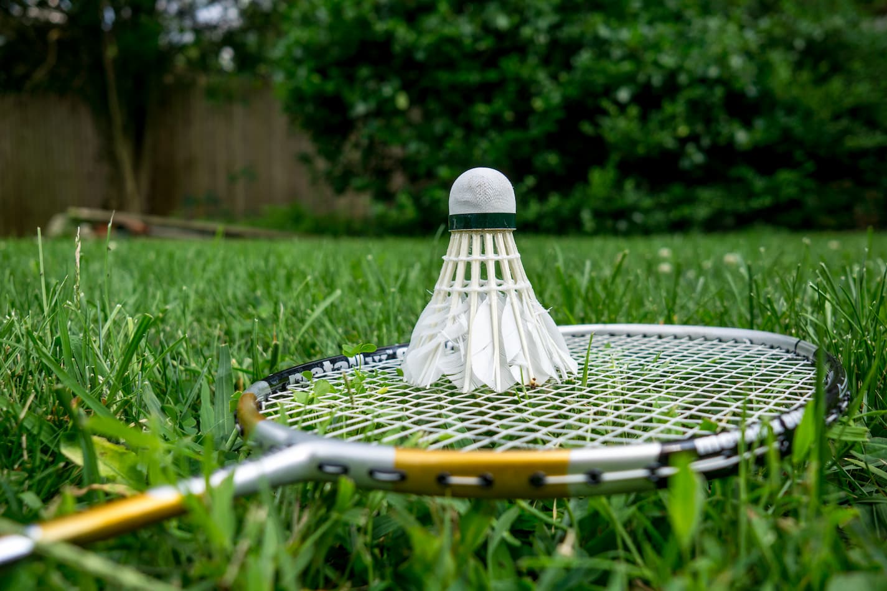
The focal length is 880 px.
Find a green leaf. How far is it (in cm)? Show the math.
Position in the image: (685, 499)
Endpoints: (684, 453), (686, 549)
Apparent size = √((686 - 684)² + (549 - 453)²) = 96 px
Physical size ≈ 2.7 cm
Distance from the camera = focal length · physical size / apparent size = 880 · 2.7 / 96 = 24.8 cm
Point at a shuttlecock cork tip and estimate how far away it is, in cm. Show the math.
Position in the image: (482, 201)
Endpoints: (450, 201), (513, 200)
Apparent size = √((513 - 450)² + (201 - 200)²) = 63 px
Physical size ≈ 2.7 cm
Distance from the camera = focal length · physical size / apparent size = 880 · 2.7 / 63 = 37.7 cm
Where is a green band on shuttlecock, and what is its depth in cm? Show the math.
Position in the image: (482, 221)
Endpoints: (450, 221), (516, 221)
Apparent size = 516 - 450 = 66 px
Physical size ≈ 2.8 cm
Distance from the camera = focal length · physical size / apparent size = 880 · 2.8 / 66 = 37.3 cm
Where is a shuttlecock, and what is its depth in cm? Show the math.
Position in the image: (484, 301)
Endpoints: (477, 168), (490, 386)
Apparent size = √((490 - 477)² + (386 - 168)²) = 218 px
Physical size ≈ 9.2 cm
Distance from the camera = focal length · physical size / apparent size = 880 · 9.2 / 218 = 37.1 cm
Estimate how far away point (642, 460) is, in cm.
26.7
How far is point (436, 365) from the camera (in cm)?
37.2
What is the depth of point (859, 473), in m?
0.35
